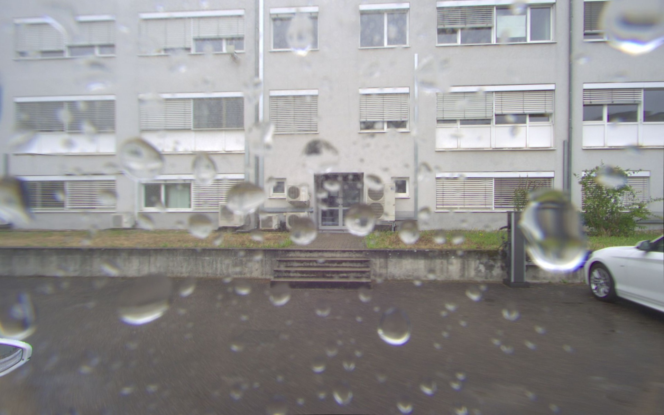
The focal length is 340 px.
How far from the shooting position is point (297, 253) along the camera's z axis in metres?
7.50

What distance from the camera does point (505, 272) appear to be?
283 inches

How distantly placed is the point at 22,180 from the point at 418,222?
16080 mm

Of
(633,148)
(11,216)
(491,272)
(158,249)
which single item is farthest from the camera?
(11,216)

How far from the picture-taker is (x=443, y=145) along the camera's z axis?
12.8 metres

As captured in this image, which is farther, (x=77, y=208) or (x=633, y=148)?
(x=77, y=208)

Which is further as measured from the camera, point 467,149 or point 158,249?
point 467,149

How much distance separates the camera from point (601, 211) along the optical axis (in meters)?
10.2

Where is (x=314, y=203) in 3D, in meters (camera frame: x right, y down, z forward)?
(-0.70, -0.41, 13.28)

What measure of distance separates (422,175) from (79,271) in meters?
10.8

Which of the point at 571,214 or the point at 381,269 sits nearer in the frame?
the point at 381,269

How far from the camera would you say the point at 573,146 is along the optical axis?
1228cm

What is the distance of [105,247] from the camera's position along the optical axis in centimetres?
778

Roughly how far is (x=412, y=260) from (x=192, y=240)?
5751mm

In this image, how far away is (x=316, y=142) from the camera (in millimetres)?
12957

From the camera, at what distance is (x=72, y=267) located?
25.8ft

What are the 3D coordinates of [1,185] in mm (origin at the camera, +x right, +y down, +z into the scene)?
(-13523, -1121, 13886)

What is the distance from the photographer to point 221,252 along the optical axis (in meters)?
7.64

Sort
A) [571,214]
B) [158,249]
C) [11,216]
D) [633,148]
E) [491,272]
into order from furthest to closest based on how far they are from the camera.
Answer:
[11,216] → [633,148] → [571,214] → [158,249] → [491,272]

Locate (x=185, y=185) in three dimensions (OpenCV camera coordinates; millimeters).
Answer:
(-5917, -1097, 13719)

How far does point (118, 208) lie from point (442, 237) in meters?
12.3

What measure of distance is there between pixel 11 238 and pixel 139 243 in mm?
4980

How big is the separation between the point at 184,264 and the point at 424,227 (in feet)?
27.7
